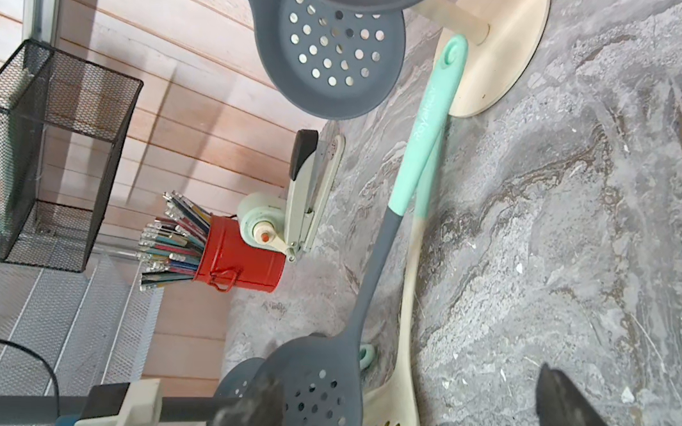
Estimate the distance between the camera and the point at (177, 265).
a) 0.652m
b) 0.403m
a
With the point at (601, 260) as zero, what's the depth of the point at (464, 178)?
a) 0.433m
b) 0.232m
c) 0.124m
d) 0.067m
c
What depth does the camera see the point at (226, 110) at?
a) 0.717m
b) 0.473m
c) 1.087m
d) 1.648m
a
Distance of the point at (514, 119) from the lens?
a) 0.550m
b) 0.151m
c) 0.288m
c
Compute the depth of the point at (612, 43) in camera coordinates.
a) 0.437m
b) 0.220m
b
